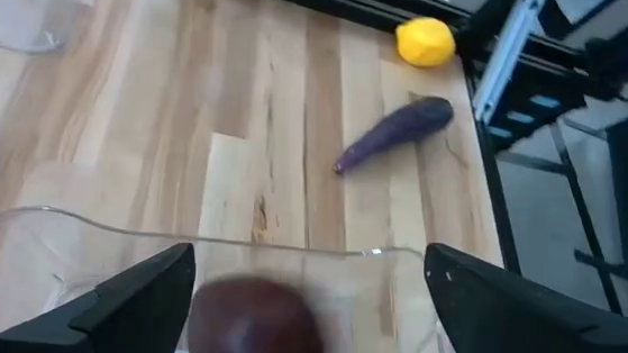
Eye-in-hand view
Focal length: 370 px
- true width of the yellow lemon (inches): 3
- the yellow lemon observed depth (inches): 17
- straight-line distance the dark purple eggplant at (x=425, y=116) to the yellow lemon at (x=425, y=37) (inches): 5
